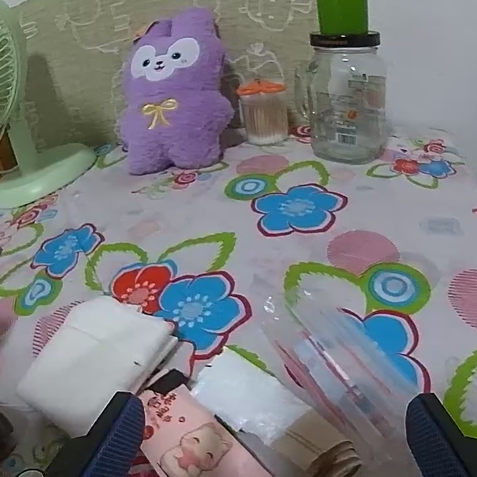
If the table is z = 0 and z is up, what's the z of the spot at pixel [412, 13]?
16.0 centimetres.
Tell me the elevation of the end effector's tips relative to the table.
6.4 centimetres.
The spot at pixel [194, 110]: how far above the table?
6.6 centimetres.
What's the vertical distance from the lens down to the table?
17.7 centimetres.
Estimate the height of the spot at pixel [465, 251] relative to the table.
0.0 centimetres.
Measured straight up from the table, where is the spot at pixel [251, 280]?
0.0 centimetres.
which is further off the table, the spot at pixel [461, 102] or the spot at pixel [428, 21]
The spot at pixel [428, 21].
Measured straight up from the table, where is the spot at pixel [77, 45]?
17.4 centimetres.
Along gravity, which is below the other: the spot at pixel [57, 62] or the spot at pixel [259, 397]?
The spot at pixel [259, 397].
